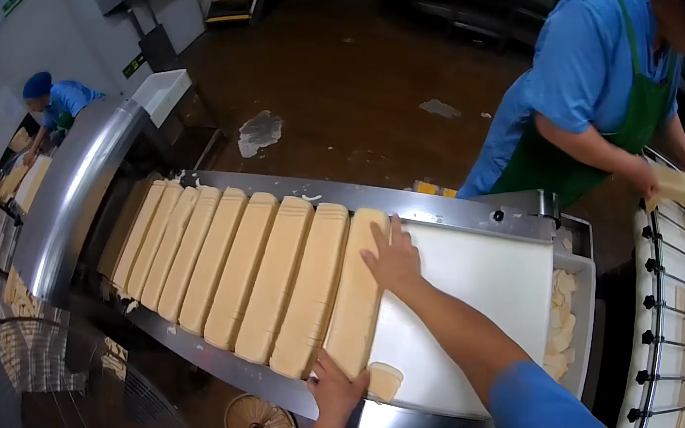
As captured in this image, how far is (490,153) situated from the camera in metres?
0.810

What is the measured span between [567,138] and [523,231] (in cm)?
24.7

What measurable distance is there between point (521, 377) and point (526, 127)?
0.599 metres

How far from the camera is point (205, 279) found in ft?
2.169

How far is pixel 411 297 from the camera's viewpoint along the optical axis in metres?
0.471

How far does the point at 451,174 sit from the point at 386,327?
56.82 inches

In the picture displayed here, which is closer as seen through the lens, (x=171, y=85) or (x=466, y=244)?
(x=466, y=244)

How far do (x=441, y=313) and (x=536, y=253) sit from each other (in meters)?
0.323

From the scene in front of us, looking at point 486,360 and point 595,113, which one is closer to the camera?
point 486,360

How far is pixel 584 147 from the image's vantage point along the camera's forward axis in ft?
1.393

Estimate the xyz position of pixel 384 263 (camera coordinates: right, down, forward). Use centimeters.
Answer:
(7.8, 9.2, 55.1)

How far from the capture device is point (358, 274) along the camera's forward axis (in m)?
0.568

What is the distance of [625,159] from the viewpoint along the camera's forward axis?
41.2 cm

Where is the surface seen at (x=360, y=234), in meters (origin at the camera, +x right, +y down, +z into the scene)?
(0.037, 0.042, 0.604)

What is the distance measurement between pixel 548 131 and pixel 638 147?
273mm

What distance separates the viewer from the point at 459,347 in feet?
1.154

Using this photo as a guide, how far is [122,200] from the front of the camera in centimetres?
88.5

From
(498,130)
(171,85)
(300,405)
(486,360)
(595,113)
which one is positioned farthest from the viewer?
(171,85)

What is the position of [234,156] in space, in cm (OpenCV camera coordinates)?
(-82.0, -43.7, 211.3)

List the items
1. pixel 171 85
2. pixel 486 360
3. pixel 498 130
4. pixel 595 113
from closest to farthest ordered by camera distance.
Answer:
pixel 486 360 < pixel 595 113 < pixel 498 130 < pixel 171 85

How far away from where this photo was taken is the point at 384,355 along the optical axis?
0.555 metres

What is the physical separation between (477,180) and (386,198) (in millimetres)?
406
